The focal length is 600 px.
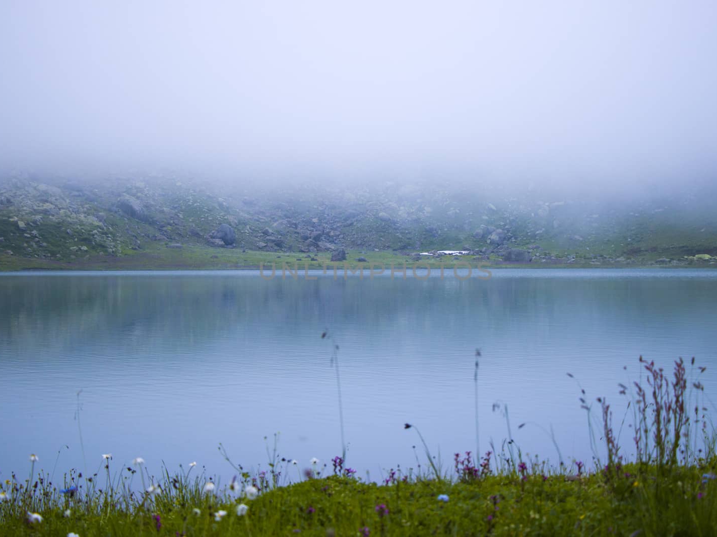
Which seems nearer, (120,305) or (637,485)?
(637,485)

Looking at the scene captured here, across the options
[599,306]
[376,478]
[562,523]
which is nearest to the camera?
[562,523]

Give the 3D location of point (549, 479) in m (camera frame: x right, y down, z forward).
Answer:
(2.22, 2.45, 6.89)

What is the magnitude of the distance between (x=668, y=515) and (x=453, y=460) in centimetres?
510

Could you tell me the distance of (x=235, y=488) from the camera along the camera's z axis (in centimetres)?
537

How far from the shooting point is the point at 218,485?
843 centimetres

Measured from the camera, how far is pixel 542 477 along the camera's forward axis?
6.65 metres

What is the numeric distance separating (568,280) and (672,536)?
77.3m

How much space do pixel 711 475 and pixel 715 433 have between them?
495 centimetres

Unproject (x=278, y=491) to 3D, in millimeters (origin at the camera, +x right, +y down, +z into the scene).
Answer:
(-856, 2397, 6431)

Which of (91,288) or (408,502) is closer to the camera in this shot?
(408,502)

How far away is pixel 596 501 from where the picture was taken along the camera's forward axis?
19.3 feet

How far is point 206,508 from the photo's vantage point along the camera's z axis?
609cm

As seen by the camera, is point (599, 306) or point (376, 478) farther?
point (599, 306)

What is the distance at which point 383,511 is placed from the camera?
5.20 metres

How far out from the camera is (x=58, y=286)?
6733cm

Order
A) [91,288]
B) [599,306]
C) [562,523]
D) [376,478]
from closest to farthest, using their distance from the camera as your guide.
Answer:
[562,523], [376,478], [599,306], [91,288]

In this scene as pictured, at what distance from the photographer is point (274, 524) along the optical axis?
547cm

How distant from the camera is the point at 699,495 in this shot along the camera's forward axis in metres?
5.22

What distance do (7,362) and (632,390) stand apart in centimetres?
1927

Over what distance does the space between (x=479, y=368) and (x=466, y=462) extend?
10.1 meters

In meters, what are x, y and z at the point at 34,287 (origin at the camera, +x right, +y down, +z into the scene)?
(-33.70, 1.99, 63.06)

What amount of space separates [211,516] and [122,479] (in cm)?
395
